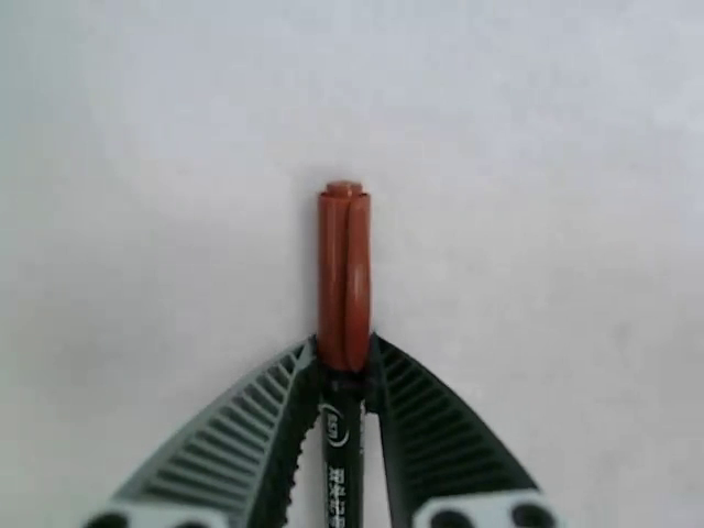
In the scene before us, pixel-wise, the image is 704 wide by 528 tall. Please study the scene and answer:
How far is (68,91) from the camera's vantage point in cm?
11.8

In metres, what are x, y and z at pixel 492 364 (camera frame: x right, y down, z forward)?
(0.039, 0.027, 0.139)

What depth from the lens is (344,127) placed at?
0.119 m

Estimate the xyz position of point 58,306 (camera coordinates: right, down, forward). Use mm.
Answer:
(-81, 11, 138)

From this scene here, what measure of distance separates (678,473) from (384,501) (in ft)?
0.294

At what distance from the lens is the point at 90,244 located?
13.1cm

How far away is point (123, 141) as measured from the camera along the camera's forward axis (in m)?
0.121

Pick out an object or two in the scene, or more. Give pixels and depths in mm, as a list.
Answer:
- red-capped pen [343,265]: 115 mm

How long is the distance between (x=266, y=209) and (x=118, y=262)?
43 mm

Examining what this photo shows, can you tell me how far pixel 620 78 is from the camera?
113 mm

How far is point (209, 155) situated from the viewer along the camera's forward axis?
122mm

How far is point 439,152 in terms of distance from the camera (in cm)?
12.0

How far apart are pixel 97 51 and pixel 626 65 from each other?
0.394 ft

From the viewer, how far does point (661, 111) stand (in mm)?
115

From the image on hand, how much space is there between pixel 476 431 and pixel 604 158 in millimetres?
71
